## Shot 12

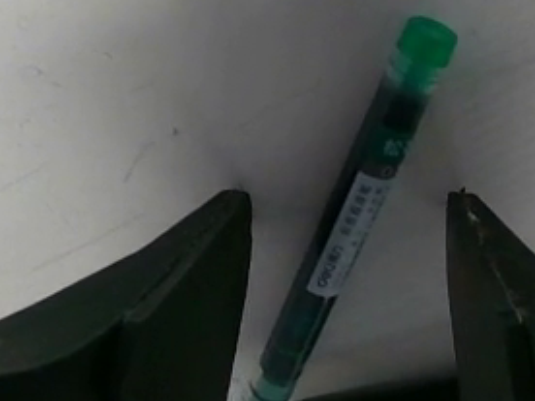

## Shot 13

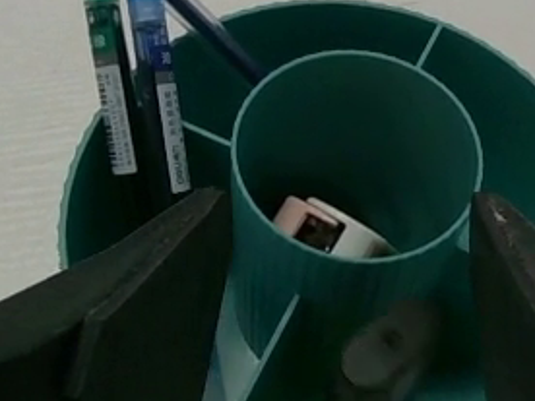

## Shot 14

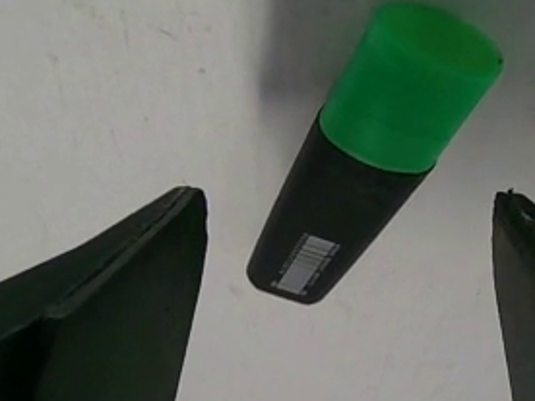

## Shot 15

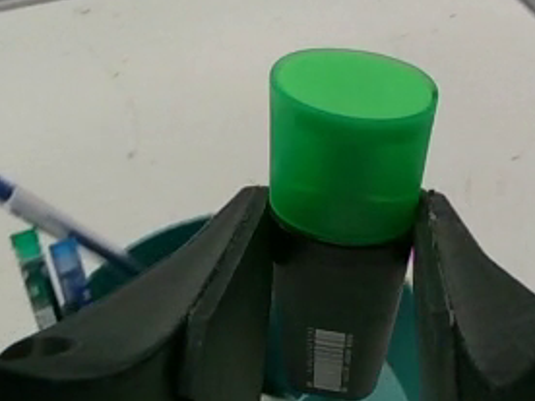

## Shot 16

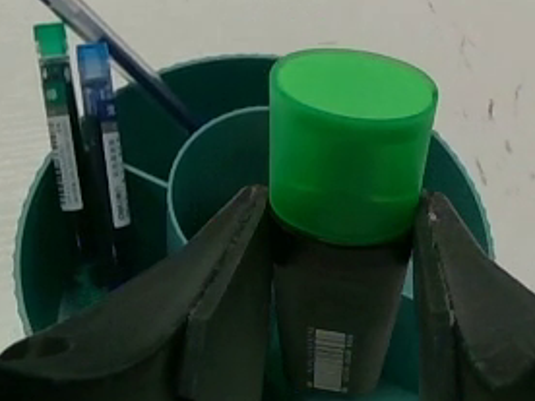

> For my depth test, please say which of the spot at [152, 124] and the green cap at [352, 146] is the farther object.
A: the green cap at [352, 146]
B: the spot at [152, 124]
B
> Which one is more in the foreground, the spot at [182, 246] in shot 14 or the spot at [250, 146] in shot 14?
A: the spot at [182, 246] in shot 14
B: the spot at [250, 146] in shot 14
A
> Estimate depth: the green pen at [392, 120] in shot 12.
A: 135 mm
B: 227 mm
A
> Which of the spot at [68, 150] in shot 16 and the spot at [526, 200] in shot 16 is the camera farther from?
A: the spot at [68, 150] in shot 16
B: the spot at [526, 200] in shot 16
B
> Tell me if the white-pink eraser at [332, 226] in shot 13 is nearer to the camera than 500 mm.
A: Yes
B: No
A
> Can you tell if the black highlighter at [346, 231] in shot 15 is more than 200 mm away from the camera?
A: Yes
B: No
B
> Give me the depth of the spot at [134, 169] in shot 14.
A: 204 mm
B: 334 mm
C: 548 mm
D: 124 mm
A
